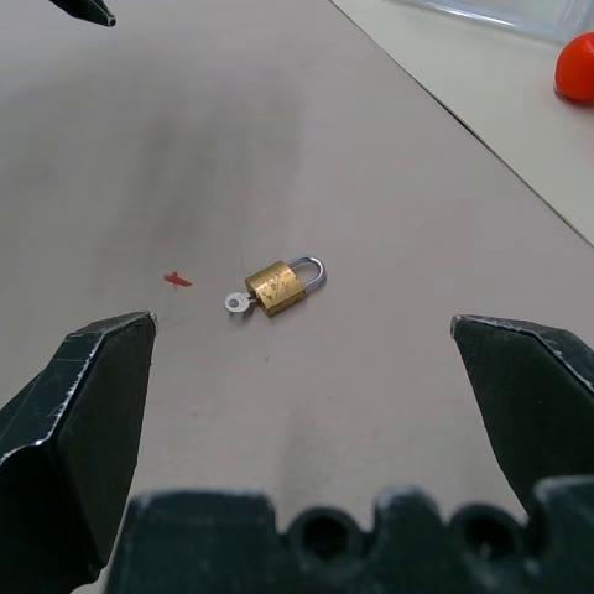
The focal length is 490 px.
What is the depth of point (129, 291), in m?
0.241
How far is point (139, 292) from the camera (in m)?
0.240
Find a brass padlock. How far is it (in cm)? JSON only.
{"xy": [274, 287], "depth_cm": 23.4}
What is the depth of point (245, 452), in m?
0.193
